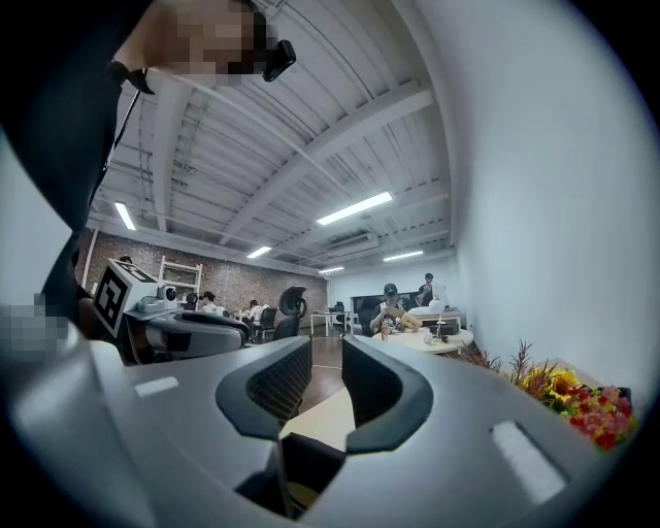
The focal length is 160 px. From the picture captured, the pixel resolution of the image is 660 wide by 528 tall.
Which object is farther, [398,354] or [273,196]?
[273,196]

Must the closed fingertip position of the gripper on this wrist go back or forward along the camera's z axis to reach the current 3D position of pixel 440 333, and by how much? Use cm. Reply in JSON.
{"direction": "forward", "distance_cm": 102.7}

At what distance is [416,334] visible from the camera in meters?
1.44

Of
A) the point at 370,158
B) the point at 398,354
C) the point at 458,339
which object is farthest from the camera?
the point at 370,158

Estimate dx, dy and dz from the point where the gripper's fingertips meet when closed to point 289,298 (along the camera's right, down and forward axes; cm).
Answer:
(-23.1, 17.5, 77.8)

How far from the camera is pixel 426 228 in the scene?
4.13 meters

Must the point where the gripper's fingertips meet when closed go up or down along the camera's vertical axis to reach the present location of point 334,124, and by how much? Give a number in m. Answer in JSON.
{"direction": "up", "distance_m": 1.719}

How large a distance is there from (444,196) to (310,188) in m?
2.51

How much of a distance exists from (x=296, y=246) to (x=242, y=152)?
3096mm

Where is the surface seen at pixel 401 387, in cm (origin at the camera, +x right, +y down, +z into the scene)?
(3.2, 5.6, 5.3)

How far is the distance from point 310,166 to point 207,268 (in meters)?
4.35

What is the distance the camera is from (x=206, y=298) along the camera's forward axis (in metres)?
2.45

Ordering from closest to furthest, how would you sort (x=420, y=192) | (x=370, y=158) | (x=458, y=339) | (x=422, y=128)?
1. (x=458, y=339)
2. (x=422, y=128)
3. (x=370, y=158)
4. (x=420, y=192)

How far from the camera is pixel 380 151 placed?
6.273 ft

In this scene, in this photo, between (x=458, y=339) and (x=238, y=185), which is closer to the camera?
(x=458, y=339)

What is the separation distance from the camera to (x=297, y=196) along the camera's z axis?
2863 millimetres

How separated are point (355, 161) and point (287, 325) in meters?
2.37

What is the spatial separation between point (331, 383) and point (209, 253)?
15.433 ft

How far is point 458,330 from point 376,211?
101.70 inches

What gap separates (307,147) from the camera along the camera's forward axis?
1.71 metres

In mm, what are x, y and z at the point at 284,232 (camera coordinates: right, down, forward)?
(-1301, -791, 4297)

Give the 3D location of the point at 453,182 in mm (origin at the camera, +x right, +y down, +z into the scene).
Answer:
(1888, -1192, 1837)

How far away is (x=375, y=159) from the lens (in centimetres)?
205.9

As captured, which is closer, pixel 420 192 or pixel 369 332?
pixel 369 332

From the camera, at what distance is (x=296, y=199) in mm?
2966

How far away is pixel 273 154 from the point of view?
1.89m

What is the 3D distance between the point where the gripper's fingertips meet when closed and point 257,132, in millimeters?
2348
